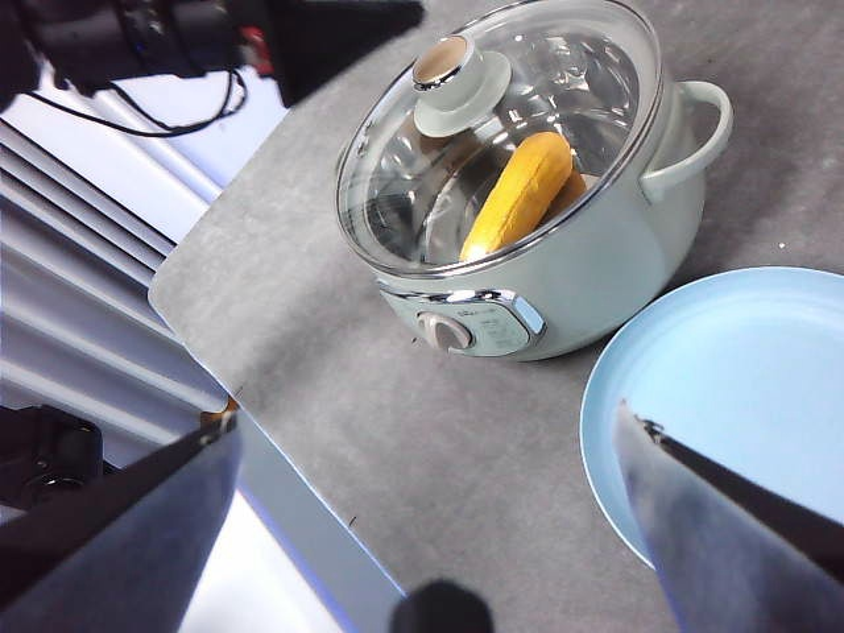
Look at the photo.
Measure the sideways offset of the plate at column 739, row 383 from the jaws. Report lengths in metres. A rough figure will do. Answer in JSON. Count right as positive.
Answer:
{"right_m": 0.19}
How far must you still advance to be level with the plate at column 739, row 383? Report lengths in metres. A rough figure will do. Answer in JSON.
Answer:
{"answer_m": 0.21}
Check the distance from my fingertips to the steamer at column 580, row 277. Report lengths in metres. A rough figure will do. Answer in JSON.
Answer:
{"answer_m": 0.25}
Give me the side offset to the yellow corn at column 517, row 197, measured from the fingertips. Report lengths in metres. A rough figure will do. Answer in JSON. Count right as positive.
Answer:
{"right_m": 0.06}
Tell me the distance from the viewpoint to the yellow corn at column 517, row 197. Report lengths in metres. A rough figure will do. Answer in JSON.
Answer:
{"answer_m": 0.43}
